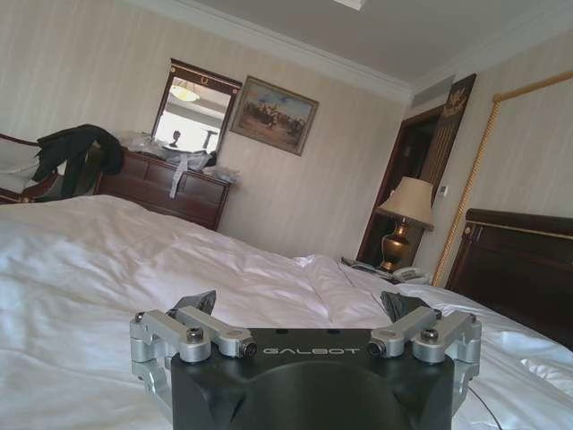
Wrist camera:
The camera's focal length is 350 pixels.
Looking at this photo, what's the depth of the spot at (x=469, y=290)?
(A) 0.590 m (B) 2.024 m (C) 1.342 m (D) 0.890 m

(B)

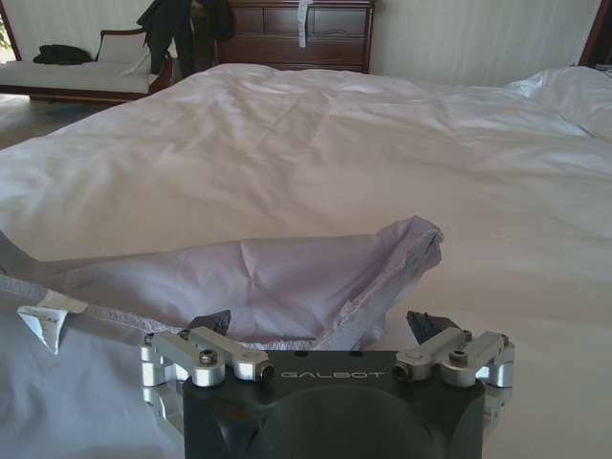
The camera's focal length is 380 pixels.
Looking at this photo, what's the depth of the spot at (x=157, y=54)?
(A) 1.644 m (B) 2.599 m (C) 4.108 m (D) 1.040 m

(B)

